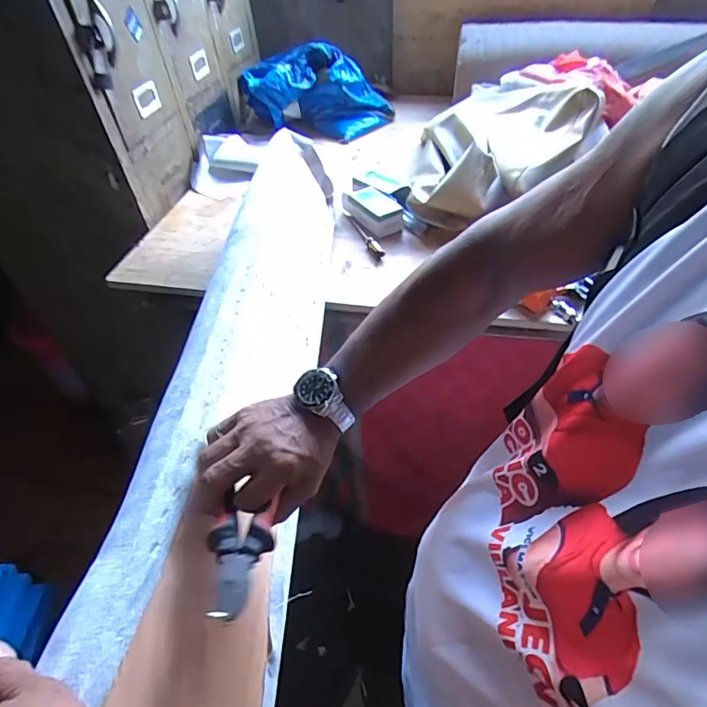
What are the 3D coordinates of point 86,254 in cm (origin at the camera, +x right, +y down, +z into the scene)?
(-59.2, -22.0, 104.8)

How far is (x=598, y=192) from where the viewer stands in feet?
1.017

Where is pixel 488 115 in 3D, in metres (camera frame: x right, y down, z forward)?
(0.317, -0.557, 1.090)

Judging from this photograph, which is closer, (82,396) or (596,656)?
(596,656)

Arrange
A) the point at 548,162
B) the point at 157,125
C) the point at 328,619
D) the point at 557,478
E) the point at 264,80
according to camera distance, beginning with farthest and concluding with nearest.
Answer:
the point at 264,80, the point at 328,619, the point at 157,125, the point at 548,162, the point at 557,478

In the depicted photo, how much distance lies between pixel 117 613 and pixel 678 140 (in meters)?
0.445

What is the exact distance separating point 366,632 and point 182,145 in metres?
1.281

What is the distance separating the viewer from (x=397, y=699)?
1.061 meters

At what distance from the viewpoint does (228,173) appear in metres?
1.170

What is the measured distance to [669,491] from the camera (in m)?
0.205

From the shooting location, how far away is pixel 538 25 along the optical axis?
128.2 cm

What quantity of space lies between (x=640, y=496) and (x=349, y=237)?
2.722 ft

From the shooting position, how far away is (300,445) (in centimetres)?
40.5

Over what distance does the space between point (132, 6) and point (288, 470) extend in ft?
3.615

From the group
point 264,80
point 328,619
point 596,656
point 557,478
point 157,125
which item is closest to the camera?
point 596,656

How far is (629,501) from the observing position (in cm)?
22.9

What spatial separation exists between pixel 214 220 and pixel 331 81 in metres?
0.612

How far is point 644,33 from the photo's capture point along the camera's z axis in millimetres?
1212

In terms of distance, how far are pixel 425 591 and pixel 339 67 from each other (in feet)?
4.498

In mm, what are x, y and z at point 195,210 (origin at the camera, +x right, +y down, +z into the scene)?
(-360, -327, 1071)

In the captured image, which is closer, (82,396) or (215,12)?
(215,12)

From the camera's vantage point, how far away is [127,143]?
95.2cm

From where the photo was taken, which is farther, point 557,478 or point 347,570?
point 347,570
